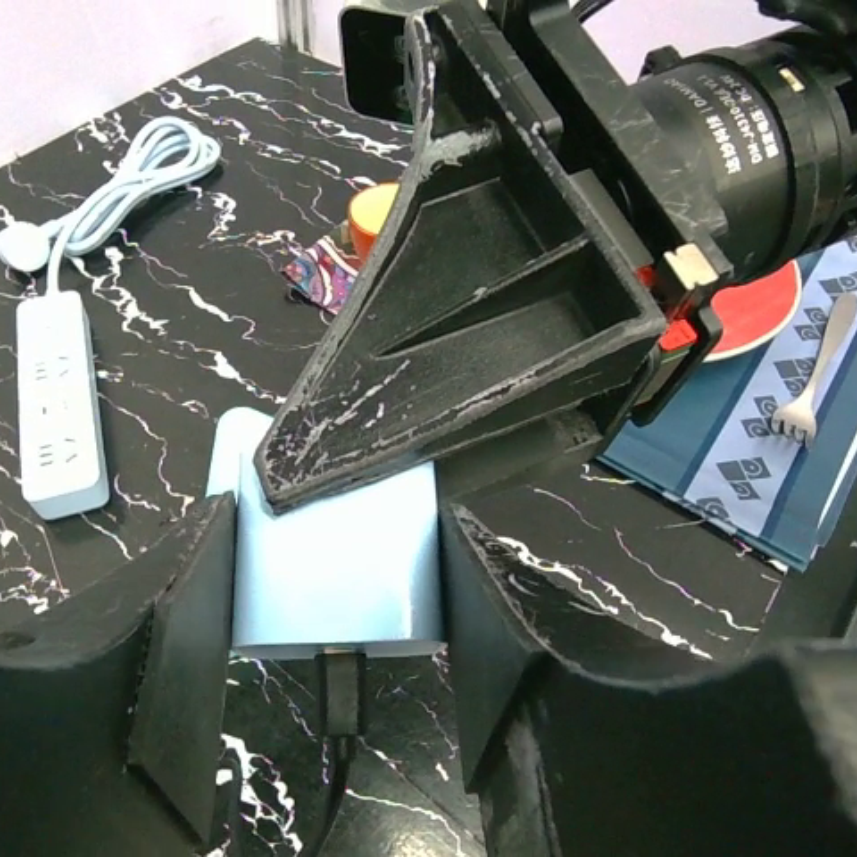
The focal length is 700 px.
Which direction, right or left, do you sweep the white power strip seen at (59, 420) to get it farther from the gripper, as the camera sees it?
A) right B) left
-> B
If this photo were flipped vertically, would the white power strip appear on the right or left side of the gripper?
A) right B) left
-> B
